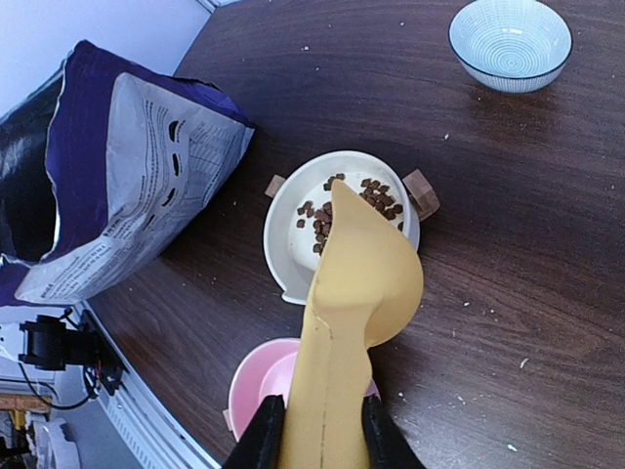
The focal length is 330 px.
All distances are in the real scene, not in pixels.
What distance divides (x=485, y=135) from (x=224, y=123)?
242 mm

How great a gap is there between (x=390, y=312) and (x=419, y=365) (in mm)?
155

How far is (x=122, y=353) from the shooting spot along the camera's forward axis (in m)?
0.443

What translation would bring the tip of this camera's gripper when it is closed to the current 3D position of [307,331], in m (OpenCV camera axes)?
(-0.005, -0.023, 0.010)

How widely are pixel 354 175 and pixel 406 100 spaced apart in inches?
4.21

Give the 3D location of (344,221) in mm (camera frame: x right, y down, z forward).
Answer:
(11, -4, 135)

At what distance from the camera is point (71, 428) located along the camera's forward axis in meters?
0.491

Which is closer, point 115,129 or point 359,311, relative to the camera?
point 359,311

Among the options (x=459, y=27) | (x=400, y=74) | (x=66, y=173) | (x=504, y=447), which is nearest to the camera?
(x=66, y=173)

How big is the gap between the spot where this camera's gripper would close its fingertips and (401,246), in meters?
0.070

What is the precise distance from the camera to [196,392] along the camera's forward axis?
34.6 cm

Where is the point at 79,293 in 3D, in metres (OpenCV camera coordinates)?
(-0.210, 0.054, 0.237)

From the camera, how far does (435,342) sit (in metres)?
0.242

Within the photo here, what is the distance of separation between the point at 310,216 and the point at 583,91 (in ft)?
0.964

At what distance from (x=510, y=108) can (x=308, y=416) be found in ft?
0.996

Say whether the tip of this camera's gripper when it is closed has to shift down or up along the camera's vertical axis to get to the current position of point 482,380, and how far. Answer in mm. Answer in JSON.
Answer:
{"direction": "down", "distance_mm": 59}

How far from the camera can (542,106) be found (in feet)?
0.791

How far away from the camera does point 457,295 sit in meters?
0.244

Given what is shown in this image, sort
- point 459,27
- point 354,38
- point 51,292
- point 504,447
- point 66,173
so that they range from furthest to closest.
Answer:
1. point 354,38
2. point 459,27
3. point 51,292
4. point 504,447
5. point 66,173

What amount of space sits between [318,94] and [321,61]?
5.8 cm

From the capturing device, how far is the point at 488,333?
0.223 metres

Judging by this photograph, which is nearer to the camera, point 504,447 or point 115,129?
point 115,129

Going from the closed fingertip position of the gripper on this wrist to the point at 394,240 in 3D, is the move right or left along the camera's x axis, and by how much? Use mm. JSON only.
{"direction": "right", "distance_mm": 29}

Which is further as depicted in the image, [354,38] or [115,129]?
[354,38]

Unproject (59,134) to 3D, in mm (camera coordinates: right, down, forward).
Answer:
(-128, -49, 125)

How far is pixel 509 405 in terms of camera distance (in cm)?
19.9

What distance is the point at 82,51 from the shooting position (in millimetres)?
122
